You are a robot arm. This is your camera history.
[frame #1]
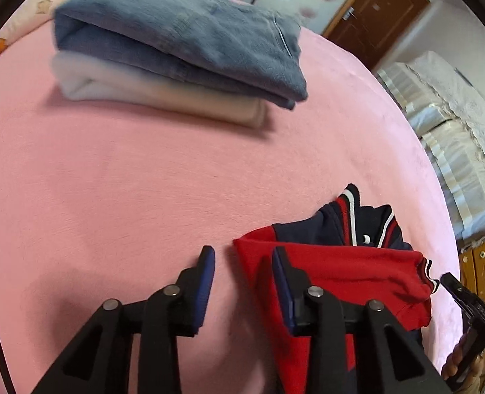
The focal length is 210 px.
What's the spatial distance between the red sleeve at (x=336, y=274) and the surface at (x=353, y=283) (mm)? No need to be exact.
About 25mm.
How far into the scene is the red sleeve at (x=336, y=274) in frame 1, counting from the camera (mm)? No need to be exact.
About 147mm.
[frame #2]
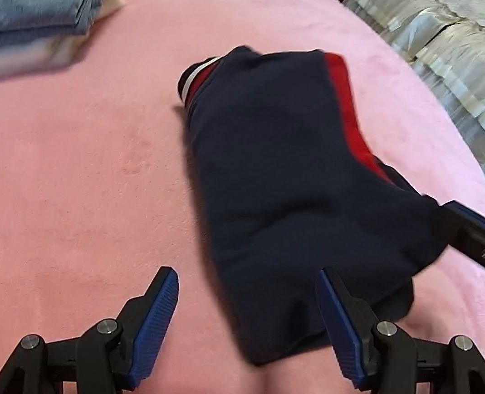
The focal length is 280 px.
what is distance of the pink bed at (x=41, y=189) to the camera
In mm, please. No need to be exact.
About 161mm.
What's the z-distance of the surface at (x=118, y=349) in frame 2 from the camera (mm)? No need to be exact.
About 65mm.
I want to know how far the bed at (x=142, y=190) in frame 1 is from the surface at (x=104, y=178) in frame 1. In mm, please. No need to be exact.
About 35mm.
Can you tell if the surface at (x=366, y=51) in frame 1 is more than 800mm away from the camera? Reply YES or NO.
YES.
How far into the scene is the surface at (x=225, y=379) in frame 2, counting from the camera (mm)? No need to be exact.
About 136mm.
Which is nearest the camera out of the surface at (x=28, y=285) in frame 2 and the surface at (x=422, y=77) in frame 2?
The surface at (x=28, y=285) in frame 2.
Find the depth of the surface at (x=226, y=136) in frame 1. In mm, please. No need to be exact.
About 199mm.
